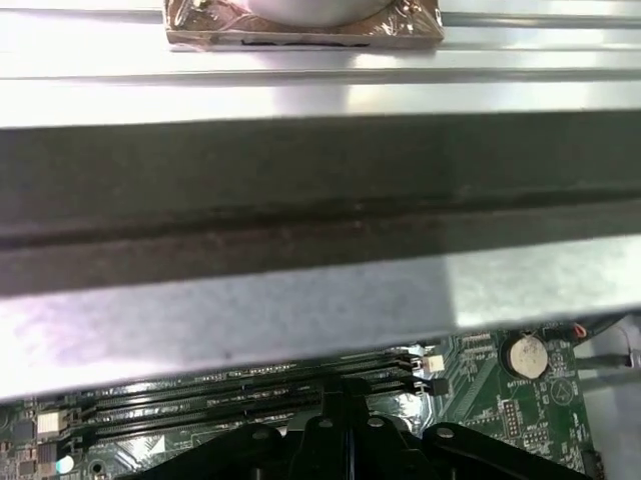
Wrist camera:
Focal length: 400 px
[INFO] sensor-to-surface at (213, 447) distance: 10.0 centimeters.
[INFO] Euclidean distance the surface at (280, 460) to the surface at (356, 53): 21.5 centimeters.
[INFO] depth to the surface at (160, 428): 16.0 centimeters.
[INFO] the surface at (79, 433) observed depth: 14.7 centimeters.
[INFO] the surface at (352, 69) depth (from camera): 23.2 centimeters.
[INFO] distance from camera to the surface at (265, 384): 16.9 centimeters.
